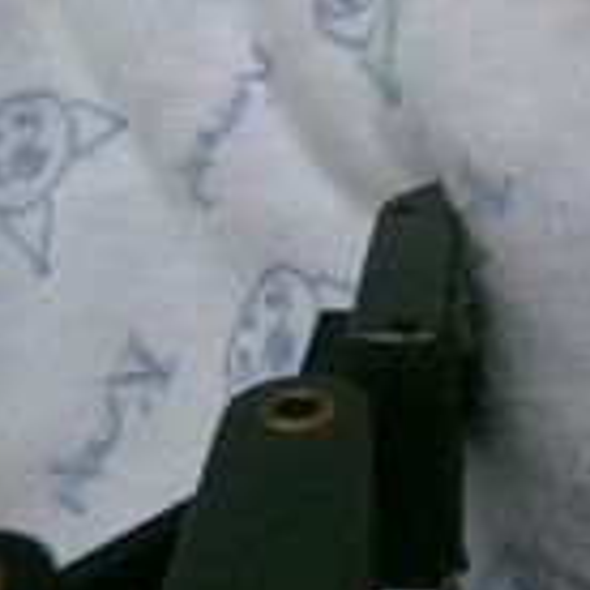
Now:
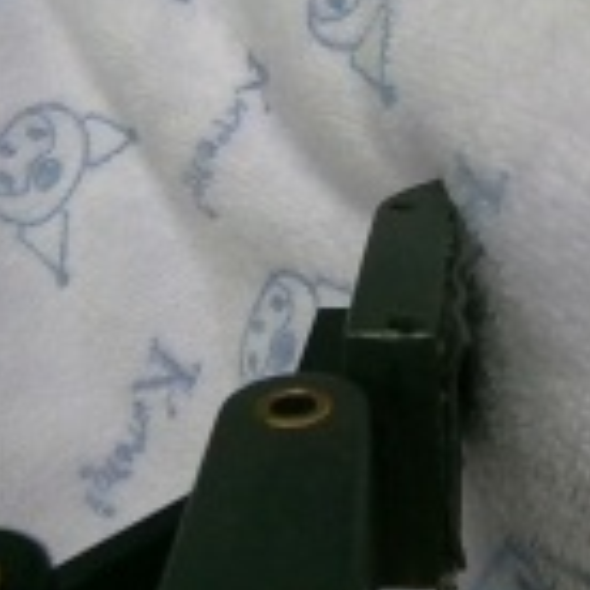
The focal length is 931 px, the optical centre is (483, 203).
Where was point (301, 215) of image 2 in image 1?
moved
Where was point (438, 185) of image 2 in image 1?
moved
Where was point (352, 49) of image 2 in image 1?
moved
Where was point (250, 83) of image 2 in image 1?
moved
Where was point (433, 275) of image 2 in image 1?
on the gripper
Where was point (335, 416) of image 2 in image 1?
on the gripper
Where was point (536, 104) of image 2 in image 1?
moved
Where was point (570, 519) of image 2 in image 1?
moved
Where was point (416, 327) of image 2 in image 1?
on the gripper
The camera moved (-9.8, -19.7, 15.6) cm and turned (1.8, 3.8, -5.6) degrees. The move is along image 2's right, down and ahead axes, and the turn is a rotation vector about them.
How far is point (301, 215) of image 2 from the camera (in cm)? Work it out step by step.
In image 1: it moved, so can't triangulate
Depth by eye ≈ 11.6 cm
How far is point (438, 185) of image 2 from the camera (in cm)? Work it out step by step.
In image 1: it moved, so can't triangulate
Depth by eye ≈ 9.8 cm
